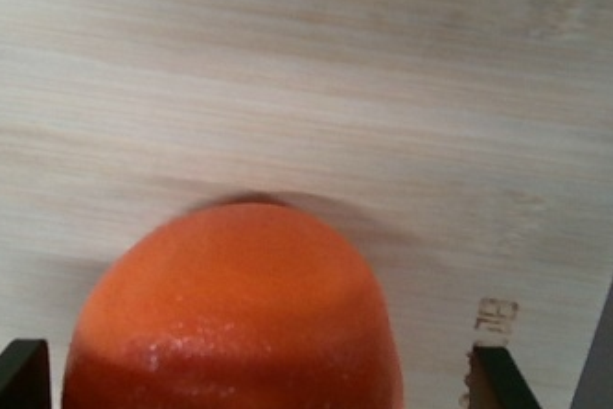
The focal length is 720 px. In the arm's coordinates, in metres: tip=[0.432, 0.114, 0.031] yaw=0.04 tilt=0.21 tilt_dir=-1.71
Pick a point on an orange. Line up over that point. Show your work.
Orange: pixel (236, 376)
Spot straight below the gripper: (261, 384)
Gap right in the image ~ -0.001 m
Gap up in the image ~ 0.022 m
Image right, in the arm's axes = (cos(yaw), sin(yaw)) = (cos(0.04), sin(0.04)) = (0.999, 0.040)
Image up, in the arm's axes = (-sin(yaw), cos(yaw)) = (-0.040, 0.999)
Move = gap right * image right + gap up * image up = -0.001 * (0.999, 0.040) + 0.022 * (-0.040, 0.999) = (-0.002, 0.022) m
Goal = tip + move = (0.432, 0.114) + (-0.002, 0.022) = (0.430, 0.136) m
Length of the move = sqrt((-0.002)**2 + 0.022**2) = 0.022 m
Already lined up (within 0.02 m)? 0.022 >= 0.02, so no
